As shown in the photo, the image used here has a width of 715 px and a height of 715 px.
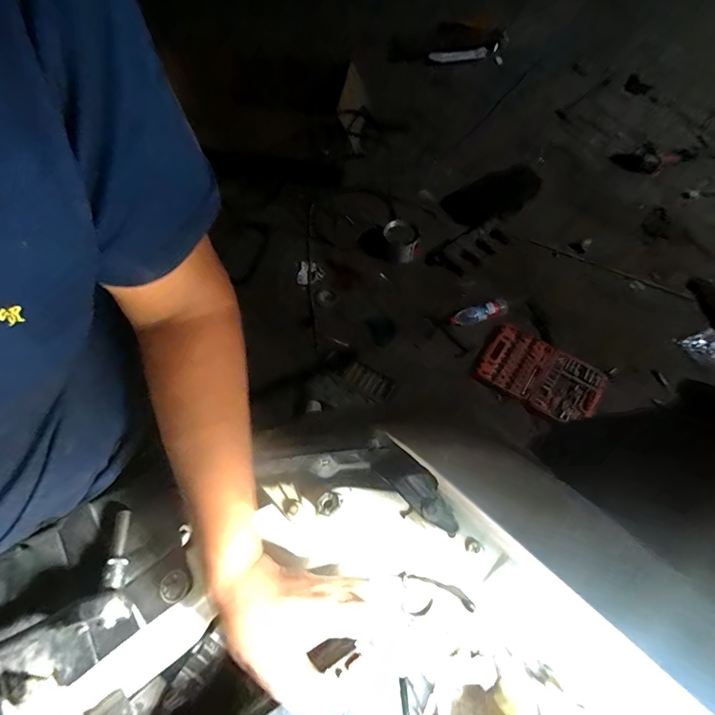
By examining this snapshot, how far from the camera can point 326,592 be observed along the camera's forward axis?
344 mm

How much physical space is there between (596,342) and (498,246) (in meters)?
0.512

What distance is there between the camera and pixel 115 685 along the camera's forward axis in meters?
0.402

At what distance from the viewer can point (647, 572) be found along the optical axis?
0.336m

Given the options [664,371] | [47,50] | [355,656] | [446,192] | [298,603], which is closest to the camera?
[47,50]

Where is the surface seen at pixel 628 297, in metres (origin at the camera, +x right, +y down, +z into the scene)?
(0.968, -0.216, 1.487)

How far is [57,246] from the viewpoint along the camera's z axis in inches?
8.83

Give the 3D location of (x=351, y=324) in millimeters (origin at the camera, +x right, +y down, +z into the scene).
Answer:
(-23, -126, 1585)

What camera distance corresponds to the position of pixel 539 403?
1366 mm

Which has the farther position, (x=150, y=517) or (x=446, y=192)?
(x=446, y=192)

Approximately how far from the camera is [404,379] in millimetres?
1445

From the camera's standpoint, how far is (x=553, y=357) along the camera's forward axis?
1412mm

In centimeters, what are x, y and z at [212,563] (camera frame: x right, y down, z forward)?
(-11.8, 16.8, 33.8)

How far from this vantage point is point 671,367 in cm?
136.2

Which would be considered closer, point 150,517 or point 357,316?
point 150,517

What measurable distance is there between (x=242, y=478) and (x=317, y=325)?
1.253 metres

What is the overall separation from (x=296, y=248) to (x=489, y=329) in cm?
83.9

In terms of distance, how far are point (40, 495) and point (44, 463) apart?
0.105 ft

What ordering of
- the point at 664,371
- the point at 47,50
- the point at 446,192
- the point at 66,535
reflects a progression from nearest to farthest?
the point at 47,50 → the point at 66,535 → the point at 664,371 → the point at 446,192

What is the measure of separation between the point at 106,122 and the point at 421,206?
178.8 cm

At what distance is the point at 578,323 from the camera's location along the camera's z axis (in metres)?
1.496

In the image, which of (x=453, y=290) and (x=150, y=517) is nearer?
(x=150, y=517)

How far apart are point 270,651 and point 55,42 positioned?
38.4 cm
